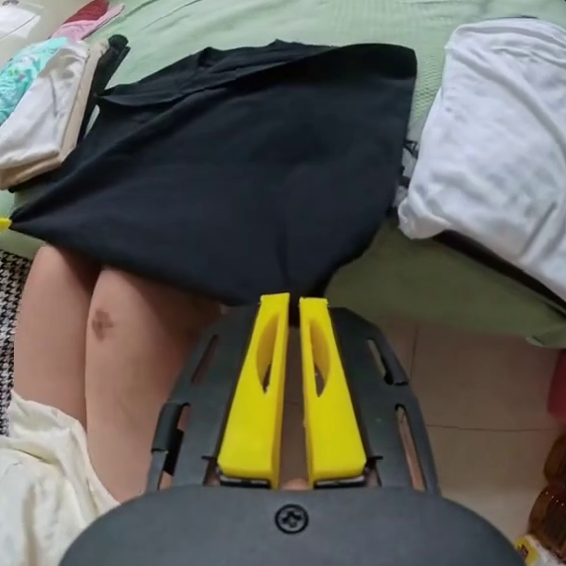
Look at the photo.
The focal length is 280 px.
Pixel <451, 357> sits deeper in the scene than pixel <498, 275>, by 38.1 cm.
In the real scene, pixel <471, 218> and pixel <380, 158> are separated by 10.4 cm, point to point.
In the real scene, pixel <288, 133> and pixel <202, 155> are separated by 10.4 cm, point to point.
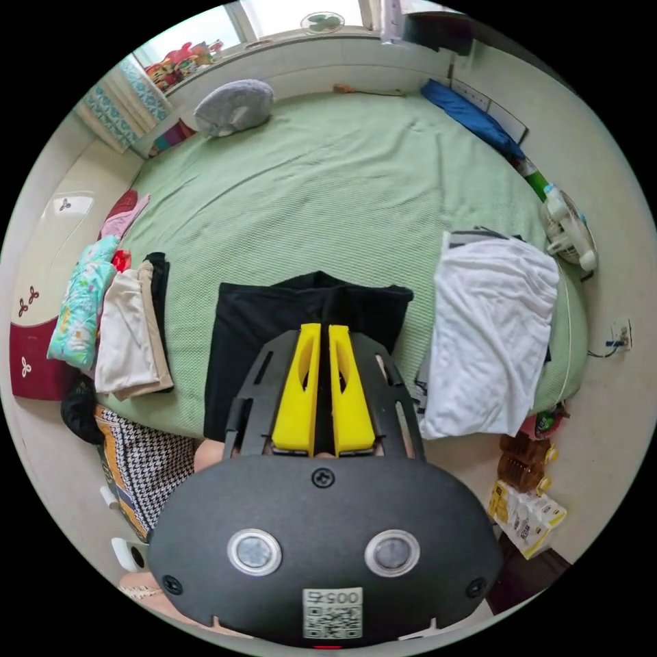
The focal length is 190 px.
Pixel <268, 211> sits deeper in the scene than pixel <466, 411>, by 13.6 cm.
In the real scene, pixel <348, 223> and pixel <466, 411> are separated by 41.4 cm, point to point.
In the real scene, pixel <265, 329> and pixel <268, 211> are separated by 28.5 cm, point to point.
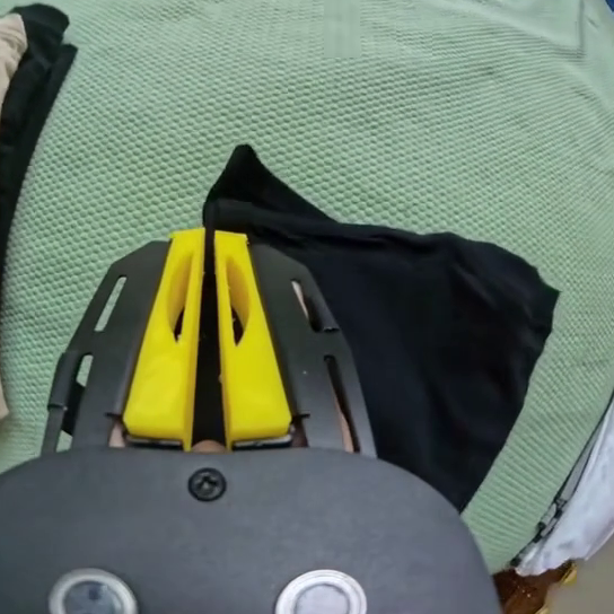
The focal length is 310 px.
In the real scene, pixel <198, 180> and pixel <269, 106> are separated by 8.2 cm, point to point.
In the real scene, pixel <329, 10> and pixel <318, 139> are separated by 15.2 cm, point to point.
